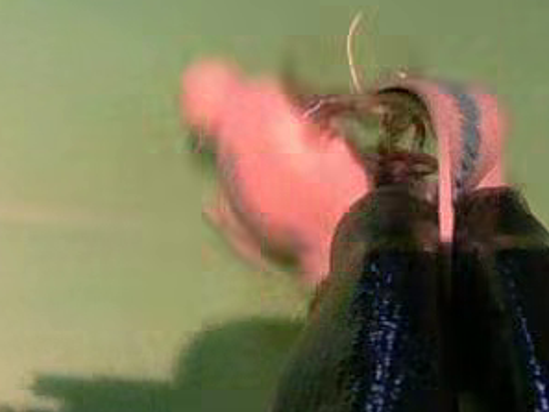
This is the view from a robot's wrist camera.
What's the depth of the keys at pixel <344, 156> in this frame, in cm? 14.4
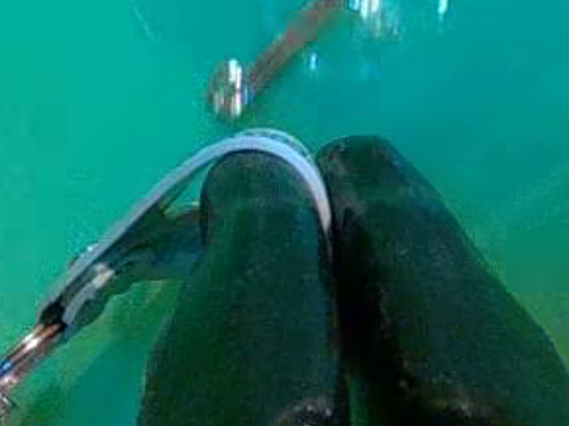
What's the depth of the spot at <473, 334> in this frame, in cm? 6.6
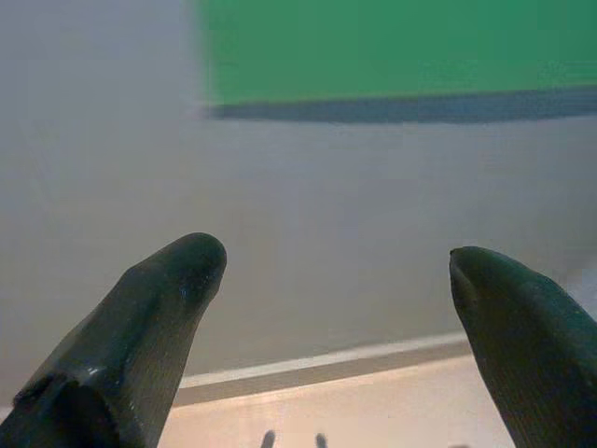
What's the depth of the spot at <523, 282> in this frame, in cm? 7.5
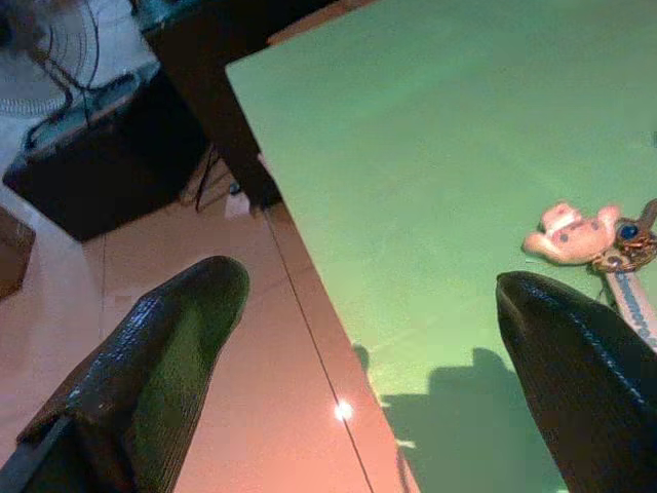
What's the depth of the small pale pink charm at pixel <570, 230> in this frame, in cm? 24.3
